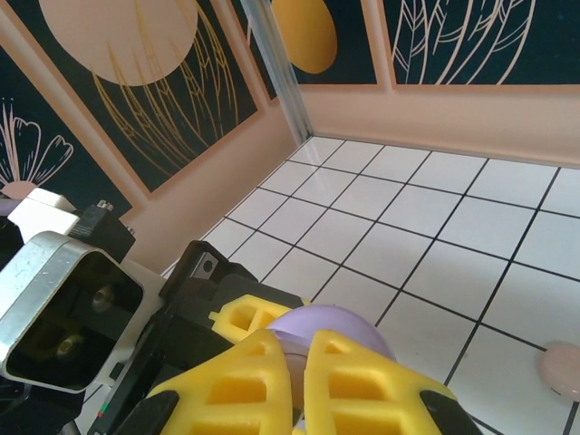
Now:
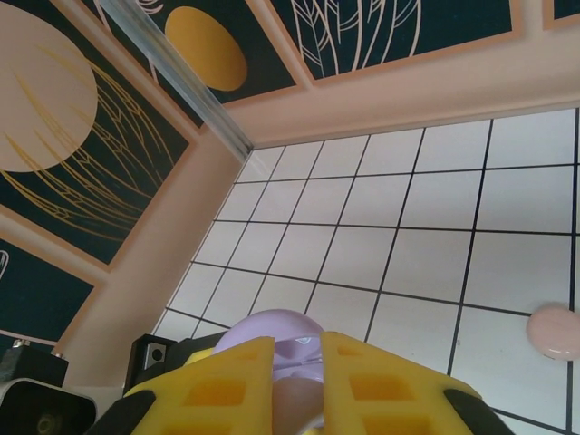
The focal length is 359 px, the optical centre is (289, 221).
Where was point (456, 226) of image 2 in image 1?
[494, 252]
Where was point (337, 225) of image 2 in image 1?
[376, 221]
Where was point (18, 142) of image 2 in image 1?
[115, 54]
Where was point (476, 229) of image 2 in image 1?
[513, 260]
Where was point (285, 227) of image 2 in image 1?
[324, 210]
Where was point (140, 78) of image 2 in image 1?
[235, 35]
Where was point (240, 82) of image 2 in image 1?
[324, 68]
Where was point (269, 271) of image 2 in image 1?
[297, 244]
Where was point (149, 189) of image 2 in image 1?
[209, 139]
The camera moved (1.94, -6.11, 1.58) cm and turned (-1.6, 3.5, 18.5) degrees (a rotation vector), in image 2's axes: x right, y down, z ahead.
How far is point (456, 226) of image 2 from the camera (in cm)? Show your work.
In image 1: (494, 252)
Lens distortion: small
With the camera's turn undone = (494, 252) rotated by (1.6, -3.5, -18.5) degrees = (464, 180)
Shift in y = 180 - 226 = -46 px
Pixels from centre = 180 - 221 = -41 px
Depth = (focal length * move down - pixels from centre * move ahead) / shift = (359 * (-6.11) - (-41) * 1.58) / (-46) = (-2193.49 - (-64.78)) / (-46) = -2128.71 / (-46) = 46.3 cm
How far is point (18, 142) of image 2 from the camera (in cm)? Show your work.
In image 1: (115, 54)
Lens distortion: small
With the camera's turn undone = (115, 54) rotated by (1.6, -3.5, -18.5) degrees = (37, 106)
Shift in y = 106 - 142 = -36 px
Pixels from centre = 106 - 221 = -115 px
Depth = (focal length * move down - pixels from centre * move ahead) / shift = (359 * (-6.11) - (-115) * 1.58) / (-36) = (-2193.49 - (-181.7)) / (-36) = -2011.79 / (-36) = 55.9 cm
